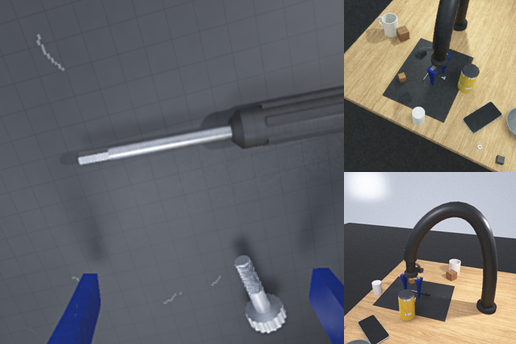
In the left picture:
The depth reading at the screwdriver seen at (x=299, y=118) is 9.7 cm.
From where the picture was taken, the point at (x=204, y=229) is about 12.5 cm away.
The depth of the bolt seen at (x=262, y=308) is 12.6 cm.
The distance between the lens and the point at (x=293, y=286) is 13.5 cm.
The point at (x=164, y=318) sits 13.9 cm from the camera.
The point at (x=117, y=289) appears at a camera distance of 13.3 cm.
